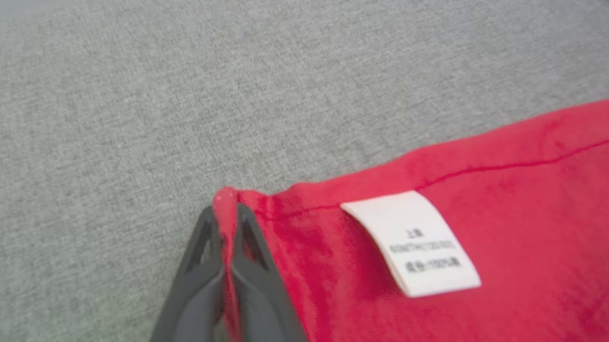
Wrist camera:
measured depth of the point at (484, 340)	10 centimetres
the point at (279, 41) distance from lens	15 centimetres
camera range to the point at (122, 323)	9 centimetres
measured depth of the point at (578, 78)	16 centimetres
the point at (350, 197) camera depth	12 centimetres
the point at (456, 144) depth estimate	13 centimetres
